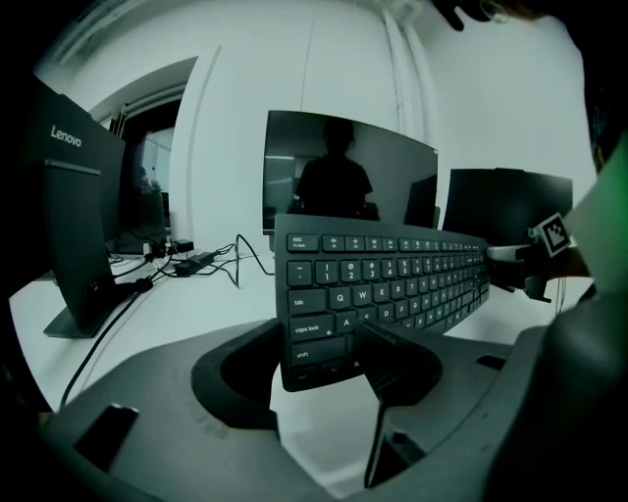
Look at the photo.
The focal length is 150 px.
- What's the depth to the keyboard at (392, 279)?
- 10.5cm
- Which of the point at (229, 152) and the point at (321, 314) is the camera farther from?
- the point at (229, 152)
- Seen from the camera, which is farther off, the point at (285, 240) or the point at (431, 185)?
- the point at (431, 185)
- Depth estimate for the point at (321, 277), please.
- 9.5cm
